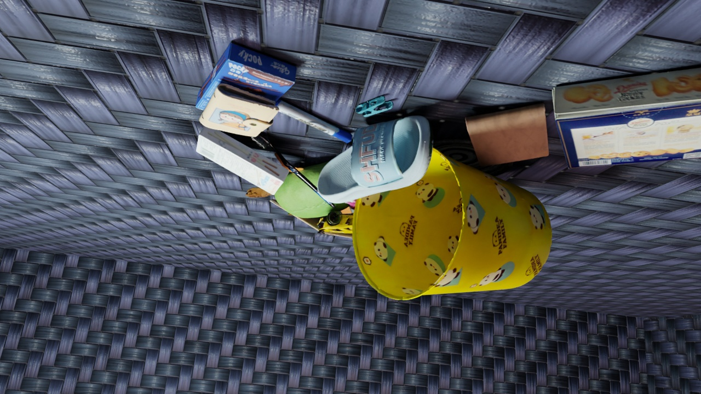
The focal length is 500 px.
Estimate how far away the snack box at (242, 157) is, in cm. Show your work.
Edges: (198, 135), (282, 183)
Actual size ≈ 16.5 cm
Apparent size = √((282 − 198)² + (183 − 135)²) = 97 px
Depth = focal length × actual size ÷ apparent size = 500 × 16.5 ÷ 97 = 85.1 cm
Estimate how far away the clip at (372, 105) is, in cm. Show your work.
Edges: (355, 112), (392, 101)
Actual size ≈ 5.2 cm
Apparent size = √((392 − 355)² + (112 − 101)²) = 39 px
Depth = focal length × actual size ÷ apparent size = 500 × 5.2 ÷ 39 = 66.7 cm
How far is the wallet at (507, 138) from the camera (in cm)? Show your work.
Edges: (471, 142), (547, 128)
Actual size ≈ 10.7 cm
Apparent size = √((547 − 471)² + (142 − 128)²) = 77 px
Depth = focal length × actual size ÷ apparent size = 500 × 10.7 ÷ 77 = 69.5 cm
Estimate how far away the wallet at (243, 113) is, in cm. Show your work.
Edges: (208, 102), (271, 124)
Actual size ≈ 9.0 cm
Apparent size = √((271 − 208)² + (124 − 102)²) = 67 px
Depth = focal length × actual size ÷ apparent size = 500 × 9.0 ÷ 67 = 67.2 cm
